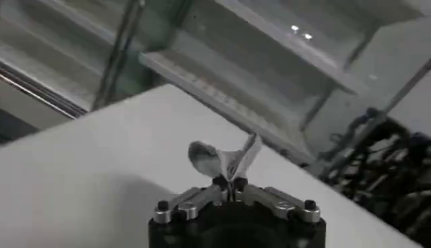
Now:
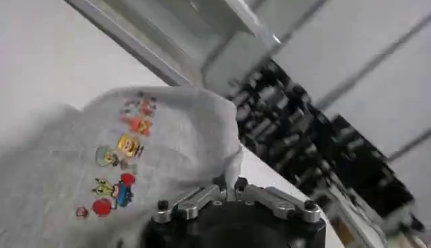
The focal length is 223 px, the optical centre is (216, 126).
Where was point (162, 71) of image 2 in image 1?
[271, 140]
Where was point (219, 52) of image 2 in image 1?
[317, 111]
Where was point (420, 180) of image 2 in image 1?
out of view
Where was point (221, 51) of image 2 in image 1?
[319, 110]
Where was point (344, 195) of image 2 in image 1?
out of view
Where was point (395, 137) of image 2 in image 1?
out of view
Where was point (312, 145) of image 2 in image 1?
out of view
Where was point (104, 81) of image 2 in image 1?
[257, 176]
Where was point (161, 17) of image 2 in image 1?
[260, 90]
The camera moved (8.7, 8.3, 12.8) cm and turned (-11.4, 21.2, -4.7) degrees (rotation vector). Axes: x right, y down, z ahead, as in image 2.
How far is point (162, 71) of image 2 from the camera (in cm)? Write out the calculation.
In image 1: (271, 140)
Lens distortion: small
Corrected for the turn = (271, 140) rotated by (11.4, -21.2, 4.7) degrees = (188, 96)
Parallax in x = 188 − 162 = 26 px
Pixels from centre = 188 − 216 = -28 px
Depth = (focal length × move right − pixels from centre × move ahead) / parallax = (223 × 8.7 − (-28) × 12.8) / 26 = (1940.1 − (-358.4)) / 26 = 2298.5 / 26 = 88.4 cm
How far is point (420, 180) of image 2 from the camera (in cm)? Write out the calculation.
In image 1: out of view, so can't triangulate
Estimated depth ≈ 260.2 cm
